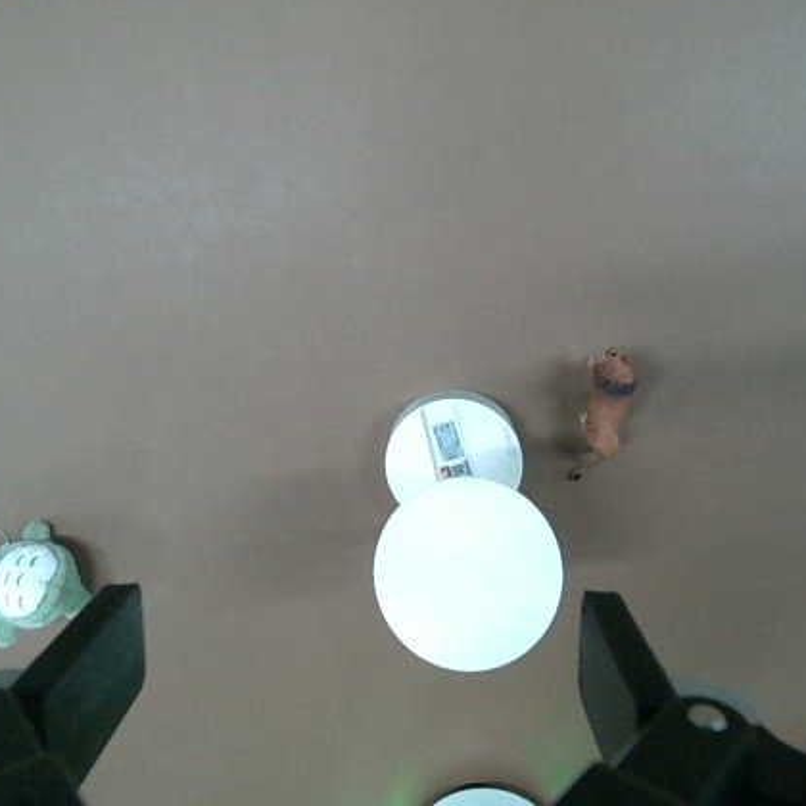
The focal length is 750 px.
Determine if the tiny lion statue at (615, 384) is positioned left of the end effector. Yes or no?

no

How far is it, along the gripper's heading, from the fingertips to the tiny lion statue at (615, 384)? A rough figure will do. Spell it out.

forty-two centimetres

